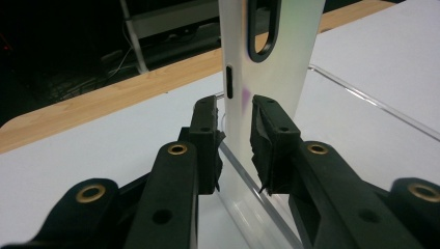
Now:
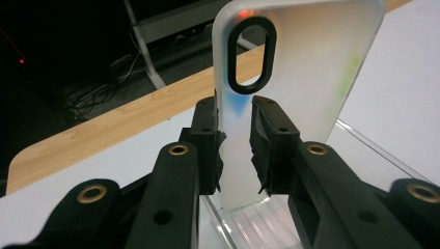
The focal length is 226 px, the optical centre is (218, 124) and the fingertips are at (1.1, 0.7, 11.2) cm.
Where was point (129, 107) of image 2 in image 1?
[124, 84]
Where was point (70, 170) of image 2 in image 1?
[64, 134]
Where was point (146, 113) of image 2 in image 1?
[143, 89]
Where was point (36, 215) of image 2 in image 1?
[27, 172]
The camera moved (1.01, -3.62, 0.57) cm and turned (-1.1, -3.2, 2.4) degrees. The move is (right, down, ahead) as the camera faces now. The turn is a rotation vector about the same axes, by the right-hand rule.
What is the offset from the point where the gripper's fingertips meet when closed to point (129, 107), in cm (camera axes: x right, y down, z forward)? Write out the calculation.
In image 1: (124, 84)
Lens distortion: small
Without the rotation = (124, 84) rotated by (1.1, 3.2, -2.4) degrees = (137, 84)
Shift in y = 84 - 107 = -23 px
Pixels from centre = 84 - 124 = -40 px
Depth = (focal length · move down - pixels from centre · move ahead) / shift = (226 · (-3.62) - (-40) · 0.57) / (-23) = (-818.12 - (-22.8)) / (-23) = -795.32 / (-23) = 34.6 cm
Right of the camera ≈ -13.8 cm
Down from the camera ≈ -2.6 cm
Offset = (right, down, depth) - fingertips = (-13.8, -2.6, 34.6) - (1.1, 0.7, 11.2) = (-14.9, -3.3, 23.4) cm
Between the fingers? no
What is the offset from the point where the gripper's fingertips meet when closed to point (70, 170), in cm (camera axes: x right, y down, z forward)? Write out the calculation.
In image 1: (64, 134)
Lens distortion: small
Without the rotation = (64, 134) rotated by (1.1, 3.2, -2.4) degrees = (82, 135)
Shift in y = 135 - 170 = -35 px
Pixels from centre = 135 - 124 = 11 px
Depth = (focal length · move down - pixels from centre · move ahead) / shift = (226 · (-3.62) - 11 · 0.57) / (-35) = (-818.12 - 6.27) / (-35) = -824.39 / (-35) = 23.6 cm
Right of the camera ≈ -15.8 cm
Down from the camera ≈ 4.9 cm
Offset = (right, down, depth) - fingertips = (-15.8, 4.9, 23.6) - (1.1, 0.7, 11.2) = (-16.9, 4.2, 12.4) cm
Between the fingers? no
